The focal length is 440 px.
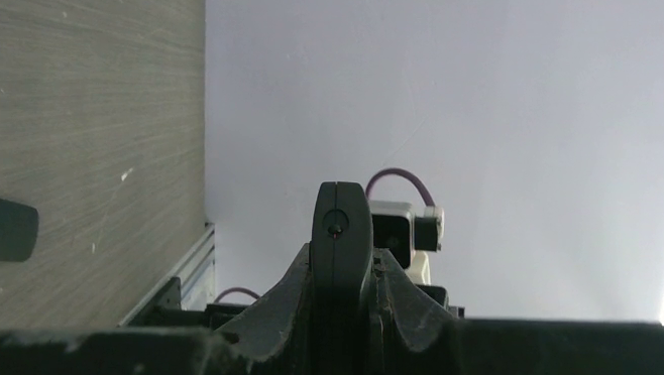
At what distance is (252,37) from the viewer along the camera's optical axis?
2.415 ft

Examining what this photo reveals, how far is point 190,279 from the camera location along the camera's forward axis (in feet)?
2.236

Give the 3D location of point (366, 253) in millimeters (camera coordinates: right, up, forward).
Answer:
(8, -15, 98)

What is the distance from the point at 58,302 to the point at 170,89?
306 millimetres

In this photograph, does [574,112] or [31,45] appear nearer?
[31,45]

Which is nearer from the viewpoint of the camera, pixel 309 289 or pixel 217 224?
pixel 309 289

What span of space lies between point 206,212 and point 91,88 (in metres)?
0.442

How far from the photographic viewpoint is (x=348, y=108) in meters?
0.764

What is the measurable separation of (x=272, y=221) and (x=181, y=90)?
0.298 metres

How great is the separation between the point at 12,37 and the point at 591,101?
826mm

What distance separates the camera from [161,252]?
0.569 meters

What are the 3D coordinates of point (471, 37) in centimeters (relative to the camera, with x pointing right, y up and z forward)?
(24.0, 25.7, 73.9)

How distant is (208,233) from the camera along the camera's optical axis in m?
0.777

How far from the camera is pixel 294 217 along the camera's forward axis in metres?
0.809

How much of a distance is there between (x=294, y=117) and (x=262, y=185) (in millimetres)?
136

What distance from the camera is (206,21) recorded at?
0.727 metres

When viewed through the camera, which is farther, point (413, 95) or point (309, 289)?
point (413, 95)

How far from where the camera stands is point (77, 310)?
380 millimetres

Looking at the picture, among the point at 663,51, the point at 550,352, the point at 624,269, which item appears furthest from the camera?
the point at 624,269

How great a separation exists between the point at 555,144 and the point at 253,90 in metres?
0.552

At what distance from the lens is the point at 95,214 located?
1.318 feet

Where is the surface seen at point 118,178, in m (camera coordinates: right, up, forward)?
(-0.210, 0.008, 0.441)

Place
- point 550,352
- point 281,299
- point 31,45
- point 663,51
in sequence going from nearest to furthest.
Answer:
point 550,352 < point 281,299 < point 31,45 < point 663,51
